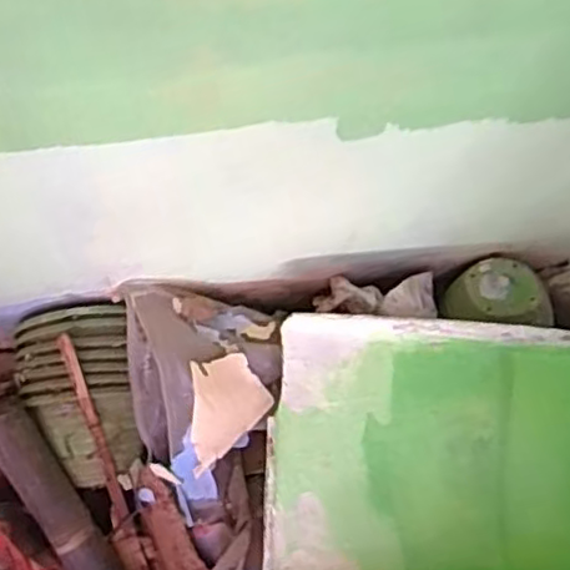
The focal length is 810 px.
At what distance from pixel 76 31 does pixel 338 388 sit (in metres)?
0.509

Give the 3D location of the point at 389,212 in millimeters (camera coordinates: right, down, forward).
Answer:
(102, -70, 819)

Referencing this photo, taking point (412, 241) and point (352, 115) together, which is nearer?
point (352, 115)

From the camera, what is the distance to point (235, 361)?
2.917 ft

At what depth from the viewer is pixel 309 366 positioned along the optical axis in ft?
2.841

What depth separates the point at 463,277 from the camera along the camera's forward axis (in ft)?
3.117

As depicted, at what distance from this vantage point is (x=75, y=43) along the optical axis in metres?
0.468

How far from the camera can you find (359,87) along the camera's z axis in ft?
1.882

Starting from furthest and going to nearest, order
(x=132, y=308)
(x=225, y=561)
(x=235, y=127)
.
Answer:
(x=132, y=308) > (x=225, y=561) > (x=235, y=127)

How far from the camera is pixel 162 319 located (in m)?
0.887

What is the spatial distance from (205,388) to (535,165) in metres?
0.393

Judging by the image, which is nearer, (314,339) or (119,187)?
(119,187)

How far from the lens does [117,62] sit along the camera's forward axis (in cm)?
49.4

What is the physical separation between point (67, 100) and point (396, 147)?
271 millimetres

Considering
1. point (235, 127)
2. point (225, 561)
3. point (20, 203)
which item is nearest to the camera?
point (235, 127)

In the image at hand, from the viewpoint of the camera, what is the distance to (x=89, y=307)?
921mm

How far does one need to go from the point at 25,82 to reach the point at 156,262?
1.198 ft

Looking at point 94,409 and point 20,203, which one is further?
point 94,409

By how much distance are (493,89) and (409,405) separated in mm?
393

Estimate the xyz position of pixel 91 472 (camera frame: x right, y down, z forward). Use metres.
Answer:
(-0.222, 0.215, 0.904)

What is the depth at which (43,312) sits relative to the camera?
91.4 centimetres

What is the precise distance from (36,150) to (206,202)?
0.590 feet

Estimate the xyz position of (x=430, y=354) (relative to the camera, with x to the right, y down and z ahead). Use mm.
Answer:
(162, 79, 918)
